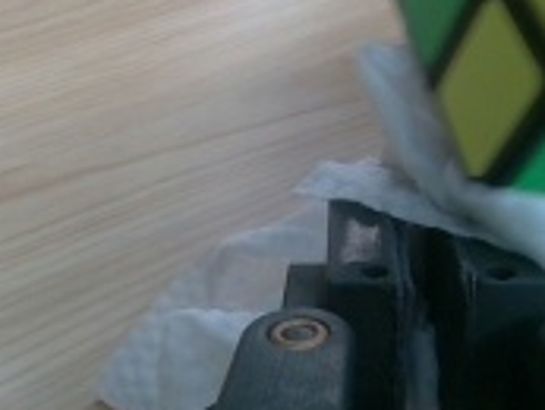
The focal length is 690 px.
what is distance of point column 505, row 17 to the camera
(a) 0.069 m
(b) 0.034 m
a
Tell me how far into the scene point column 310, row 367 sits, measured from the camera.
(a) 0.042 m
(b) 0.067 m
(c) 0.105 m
b
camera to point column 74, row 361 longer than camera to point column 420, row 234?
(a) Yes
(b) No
a
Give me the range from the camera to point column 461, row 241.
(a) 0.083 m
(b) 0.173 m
a
